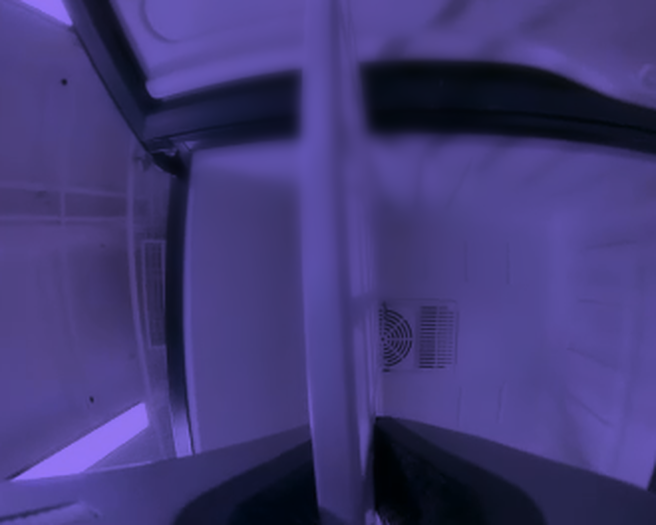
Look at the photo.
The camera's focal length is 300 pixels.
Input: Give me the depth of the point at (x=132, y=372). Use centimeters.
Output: ~244.9 centimeters
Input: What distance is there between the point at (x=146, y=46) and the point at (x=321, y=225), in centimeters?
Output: ~18.7 centimeters
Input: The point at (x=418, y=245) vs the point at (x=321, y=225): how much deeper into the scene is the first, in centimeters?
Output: ~32.4 centimeters
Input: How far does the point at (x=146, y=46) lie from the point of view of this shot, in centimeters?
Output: ~15.5 centimeters
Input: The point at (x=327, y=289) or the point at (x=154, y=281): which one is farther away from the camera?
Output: the point at (x=154, y=281)
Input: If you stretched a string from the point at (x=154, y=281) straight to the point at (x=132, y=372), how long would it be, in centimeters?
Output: ~96.3 centimeters
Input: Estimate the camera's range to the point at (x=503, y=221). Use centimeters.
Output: ~36.0 centimeters
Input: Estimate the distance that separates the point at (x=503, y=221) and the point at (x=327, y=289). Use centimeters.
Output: ~37.7 centimeters
